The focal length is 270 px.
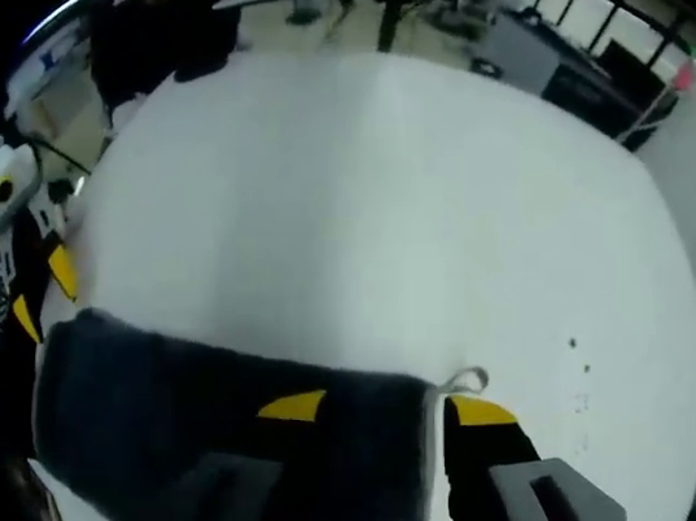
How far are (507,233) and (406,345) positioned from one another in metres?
0.148

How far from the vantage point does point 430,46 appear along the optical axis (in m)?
2.141

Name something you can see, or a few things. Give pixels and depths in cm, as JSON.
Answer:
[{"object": "towel", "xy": [193, 402], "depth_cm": 15.3}]

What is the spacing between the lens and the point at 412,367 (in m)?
0.175

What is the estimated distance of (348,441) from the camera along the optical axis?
151 mm

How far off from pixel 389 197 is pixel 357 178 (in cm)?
3.6

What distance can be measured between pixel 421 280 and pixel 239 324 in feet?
0.458

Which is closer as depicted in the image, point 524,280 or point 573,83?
point 524,280

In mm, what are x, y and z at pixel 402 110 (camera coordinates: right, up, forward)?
(62, 186, 299)

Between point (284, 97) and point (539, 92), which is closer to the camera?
point (284, 97)

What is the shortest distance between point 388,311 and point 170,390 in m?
0.175

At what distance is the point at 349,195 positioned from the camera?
0.771 ft

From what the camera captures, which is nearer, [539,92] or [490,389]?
[490,389]

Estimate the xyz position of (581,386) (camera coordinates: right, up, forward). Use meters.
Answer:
(0.213, -0.117, 0.165)

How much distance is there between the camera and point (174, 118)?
283 millimetres

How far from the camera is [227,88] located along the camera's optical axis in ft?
1.024

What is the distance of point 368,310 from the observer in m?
0.192

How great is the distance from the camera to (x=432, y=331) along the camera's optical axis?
187 mm
